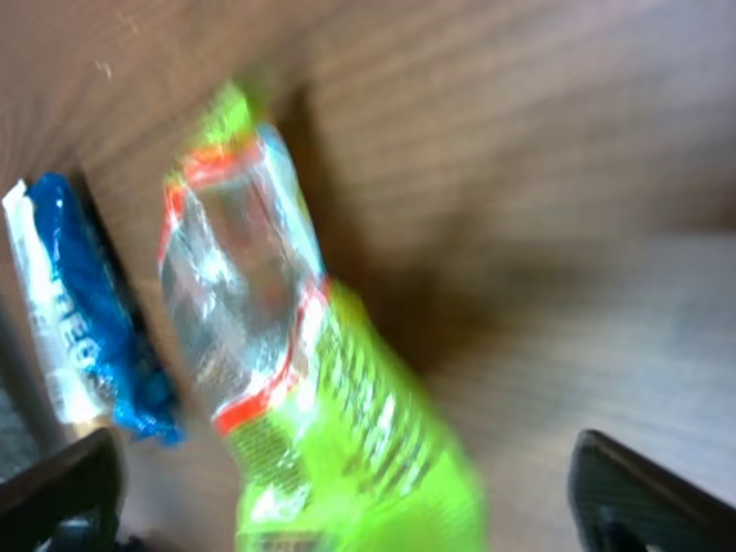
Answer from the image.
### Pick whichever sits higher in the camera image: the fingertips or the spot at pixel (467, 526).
The fingertips.

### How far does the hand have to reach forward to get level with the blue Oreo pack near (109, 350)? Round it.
Roughly 19 centimetres.

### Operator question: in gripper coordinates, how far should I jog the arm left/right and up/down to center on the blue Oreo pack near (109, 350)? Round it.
15 centimetres to the left, 10 centimetres down.

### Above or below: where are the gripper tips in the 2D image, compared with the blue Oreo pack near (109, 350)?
Below.

